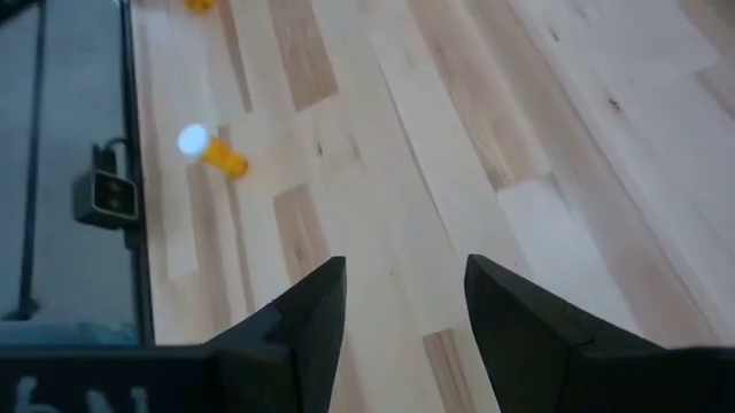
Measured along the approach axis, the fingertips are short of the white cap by 21 cm.
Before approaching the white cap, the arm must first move 16 cm to the left and 0 cm up.
